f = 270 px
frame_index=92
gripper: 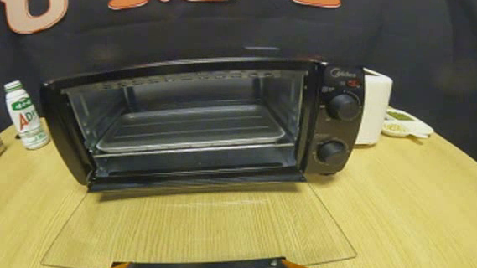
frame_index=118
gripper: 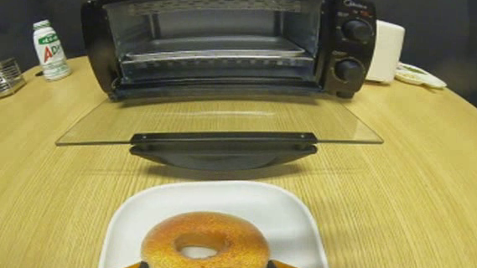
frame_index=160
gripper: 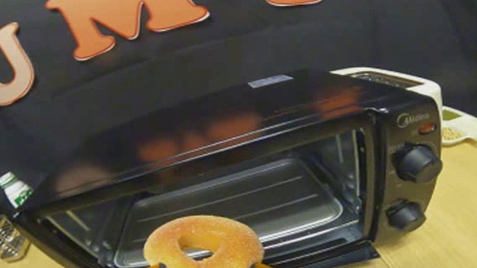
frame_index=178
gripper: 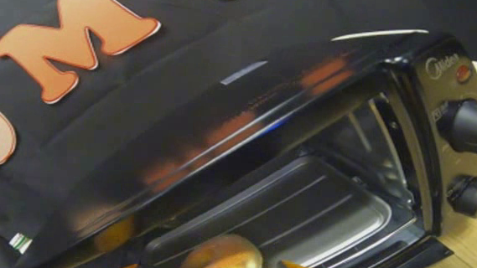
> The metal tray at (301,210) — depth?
0.227 meters
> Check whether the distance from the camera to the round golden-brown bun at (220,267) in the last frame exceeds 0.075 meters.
Yes
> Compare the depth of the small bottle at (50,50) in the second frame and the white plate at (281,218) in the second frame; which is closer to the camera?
The white plate
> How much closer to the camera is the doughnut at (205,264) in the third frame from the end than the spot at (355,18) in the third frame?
0.565 meters
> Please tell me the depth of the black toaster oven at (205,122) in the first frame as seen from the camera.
0.402 meters
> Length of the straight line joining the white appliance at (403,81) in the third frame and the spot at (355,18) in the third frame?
0.453 meters
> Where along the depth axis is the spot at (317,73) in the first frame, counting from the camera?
0.276 meters
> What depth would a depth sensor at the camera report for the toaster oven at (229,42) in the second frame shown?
0.427 meters
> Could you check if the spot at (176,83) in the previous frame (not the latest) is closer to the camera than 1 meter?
Yes
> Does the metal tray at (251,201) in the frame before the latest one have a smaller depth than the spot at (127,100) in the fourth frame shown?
Yes
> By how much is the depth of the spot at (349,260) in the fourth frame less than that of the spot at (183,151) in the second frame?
0.050 meters
